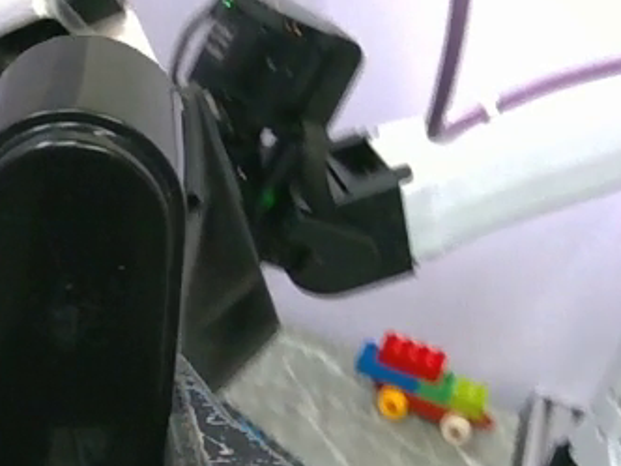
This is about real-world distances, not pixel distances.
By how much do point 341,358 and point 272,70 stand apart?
0.596 m

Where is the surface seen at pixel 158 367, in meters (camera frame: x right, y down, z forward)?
(-0.020, 0.018, 0.104)

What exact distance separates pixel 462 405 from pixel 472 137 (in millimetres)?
467

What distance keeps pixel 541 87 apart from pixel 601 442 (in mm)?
272

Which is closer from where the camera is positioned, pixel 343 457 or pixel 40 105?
pixel 40 105

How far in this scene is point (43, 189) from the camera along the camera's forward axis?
8.9cm

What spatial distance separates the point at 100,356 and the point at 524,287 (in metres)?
0.848

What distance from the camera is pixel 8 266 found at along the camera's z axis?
9.2 cm

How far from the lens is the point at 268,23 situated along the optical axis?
36.5cm

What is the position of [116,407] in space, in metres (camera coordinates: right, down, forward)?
(-0.026, 0.023, 0.106)

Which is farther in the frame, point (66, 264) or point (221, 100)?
point (221, 100)

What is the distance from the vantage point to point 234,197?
0.310 m

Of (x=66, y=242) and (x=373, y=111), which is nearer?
(x=66, y=242)

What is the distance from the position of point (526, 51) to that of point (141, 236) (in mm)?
781

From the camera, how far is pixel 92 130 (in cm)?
9.0

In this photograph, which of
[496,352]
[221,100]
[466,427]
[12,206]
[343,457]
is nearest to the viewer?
[12,206]

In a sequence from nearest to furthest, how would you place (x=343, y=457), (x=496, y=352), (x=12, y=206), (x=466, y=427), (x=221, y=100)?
(x=12, y=206)
(x=221, y=100)
(x=343, y=457)
(x=466, y=427)
(x=496, y=352)

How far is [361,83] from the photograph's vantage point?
0.879 metres

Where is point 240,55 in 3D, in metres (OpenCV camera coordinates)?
(-0.032, -0.079, 0.366)

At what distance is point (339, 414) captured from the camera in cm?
83.4

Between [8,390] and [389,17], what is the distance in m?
0.790

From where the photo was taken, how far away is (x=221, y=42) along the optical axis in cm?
37.0

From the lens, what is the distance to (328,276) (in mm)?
409
